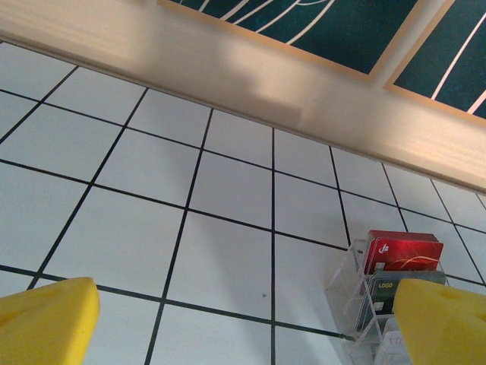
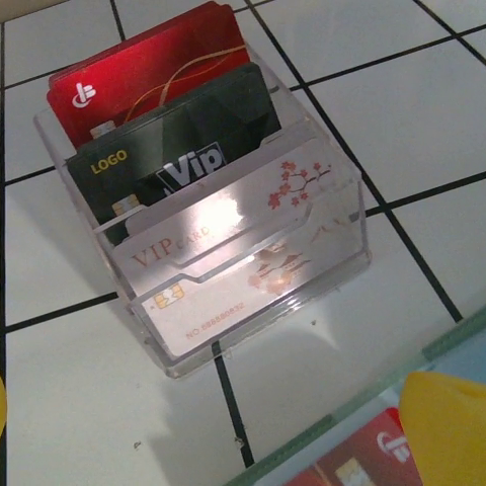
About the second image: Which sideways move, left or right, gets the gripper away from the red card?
Right

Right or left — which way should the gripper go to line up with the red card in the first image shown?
Right

